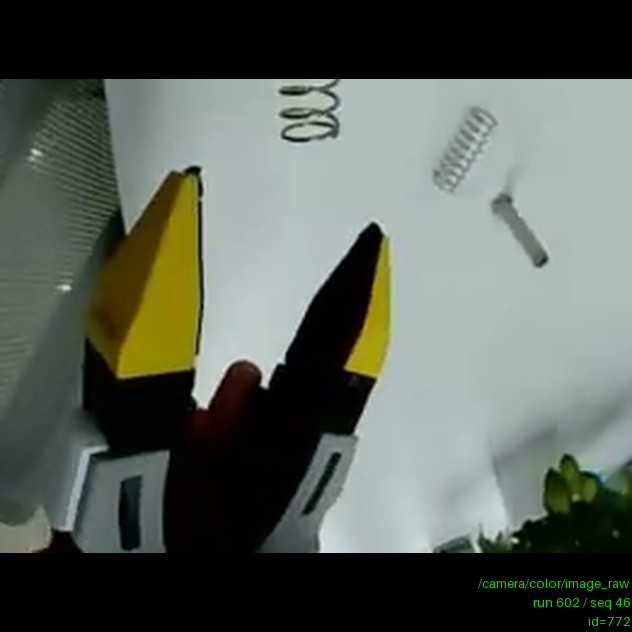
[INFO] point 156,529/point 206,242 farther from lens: Point 206,242
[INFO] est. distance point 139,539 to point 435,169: 0.26 m
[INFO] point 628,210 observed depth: 0.38 m
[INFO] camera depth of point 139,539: 0.13 m
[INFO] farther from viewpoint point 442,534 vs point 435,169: Point 442,534
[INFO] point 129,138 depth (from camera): 0.24 m
